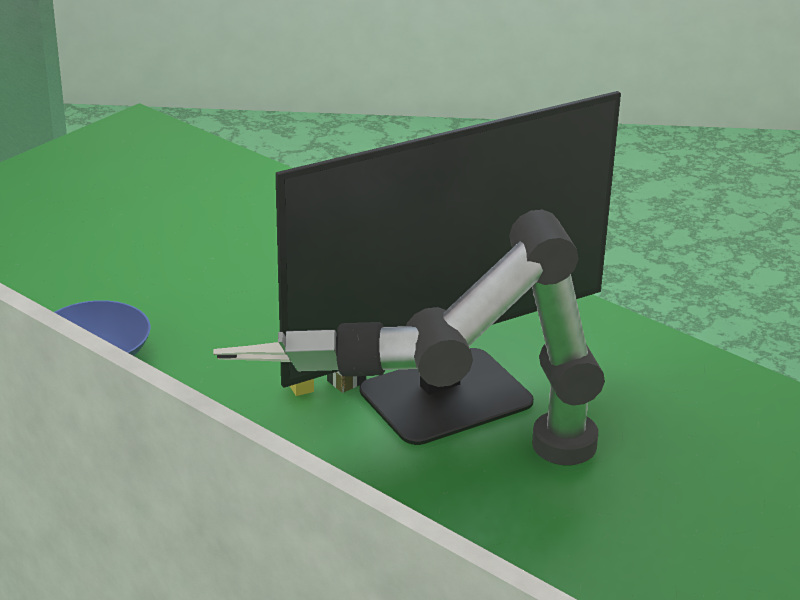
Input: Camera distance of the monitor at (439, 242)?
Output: Around 218 centimetres.
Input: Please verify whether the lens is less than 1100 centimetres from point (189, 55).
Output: Yes.
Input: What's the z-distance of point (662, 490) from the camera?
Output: Around 216 centimetres.
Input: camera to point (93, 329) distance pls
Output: Around 245 centimetres.
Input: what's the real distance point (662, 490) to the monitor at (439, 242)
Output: Around 46 centimetres.
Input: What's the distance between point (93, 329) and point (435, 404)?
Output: Around 56 centimetres.
